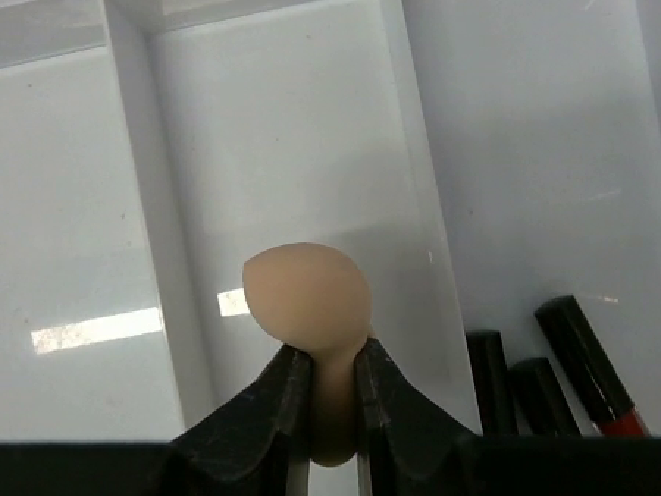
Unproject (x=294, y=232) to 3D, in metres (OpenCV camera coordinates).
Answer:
(-0.012, -0.005, 0.187)

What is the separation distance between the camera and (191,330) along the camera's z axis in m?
0.184

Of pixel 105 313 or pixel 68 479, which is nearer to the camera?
pixel 68 479

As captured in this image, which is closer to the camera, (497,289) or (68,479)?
(68,479)

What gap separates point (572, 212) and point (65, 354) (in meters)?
0.171

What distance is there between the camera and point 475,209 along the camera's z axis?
185mm

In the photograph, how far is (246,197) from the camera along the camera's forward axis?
0.614 feet

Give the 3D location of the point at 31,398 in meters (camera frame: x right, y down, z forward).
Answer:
(-0.099, 0.050, 0.190)

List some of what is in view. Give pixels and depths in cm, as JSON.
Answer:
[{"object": "white divided plastic tray", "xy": [15, 212], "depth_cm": 19.1}]

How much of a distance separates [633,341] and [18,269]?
201mm

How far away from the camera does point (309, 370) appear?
0.122 meters

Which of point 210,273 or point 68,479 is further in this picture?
point 210,273

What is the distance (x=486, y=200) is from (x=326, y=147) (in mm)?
54

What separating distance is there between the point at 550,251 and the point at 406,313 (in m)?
0.050

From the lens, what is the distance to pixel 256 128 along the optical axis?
7.38 inches

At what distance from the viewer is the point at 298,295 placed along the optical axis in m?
0.125

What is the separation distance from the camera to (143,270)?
0.189 metres

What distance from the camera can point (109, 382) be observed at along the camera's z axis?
0.189 meters
